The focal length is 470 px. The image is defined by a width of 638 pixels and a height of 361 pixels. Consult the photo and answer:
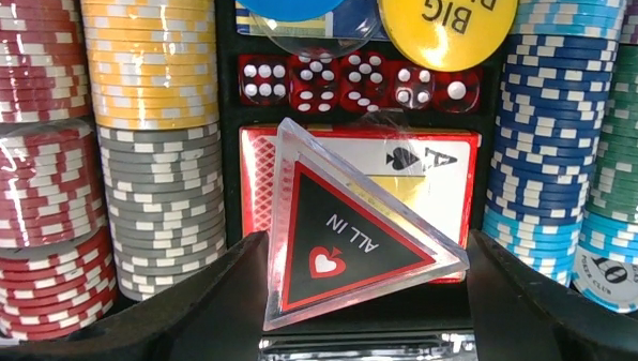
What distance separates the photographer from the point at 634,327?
2.76 inches

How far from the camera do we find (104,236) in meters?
0.183

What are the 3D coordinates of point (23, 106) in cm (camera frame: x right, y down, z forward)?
(-8.9, -2.2, 15.2)

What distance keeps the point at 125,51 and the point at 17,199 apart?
0.198ft

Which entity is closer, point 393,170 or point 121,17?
point 121,17

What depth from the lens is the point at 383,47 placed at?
0.170 m

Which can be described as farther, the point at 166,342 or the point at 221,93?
the point at 221,93

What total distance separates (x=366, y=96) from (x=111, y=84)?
84 mm

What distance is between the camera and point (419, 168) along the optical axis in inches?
6.96

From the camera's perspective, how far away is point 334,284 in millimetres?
147

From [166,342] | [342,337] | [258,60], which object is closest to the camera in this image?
[166,342]

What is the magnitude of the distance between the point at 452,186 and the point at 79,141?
134mm

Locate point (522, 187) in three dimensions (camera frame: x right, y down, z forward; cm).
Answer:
(7.6, 0.3, 16.5)

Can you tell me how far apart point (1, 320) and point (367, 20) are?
0.167 meters

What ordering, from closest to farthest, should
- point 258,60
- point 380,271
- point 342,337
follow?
point 380,271 < point 258,60 < point 342,337

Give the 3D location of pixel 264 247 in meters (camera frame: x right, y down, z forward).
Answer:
(-0.015, 0.020, 0.137)

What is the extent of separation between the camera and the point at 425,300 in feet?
0.626

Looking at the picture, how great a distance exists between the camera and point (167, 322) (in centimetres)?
8.2

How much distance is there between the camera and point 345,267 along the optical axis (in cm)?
14.4

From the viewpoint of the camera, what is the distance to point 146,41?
0.145m

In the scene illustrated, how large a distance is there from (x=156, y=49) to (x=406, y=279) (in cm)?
10.4

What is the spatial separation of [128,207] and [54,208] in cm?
2.5

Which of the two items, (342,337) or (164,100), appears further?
(342,337)
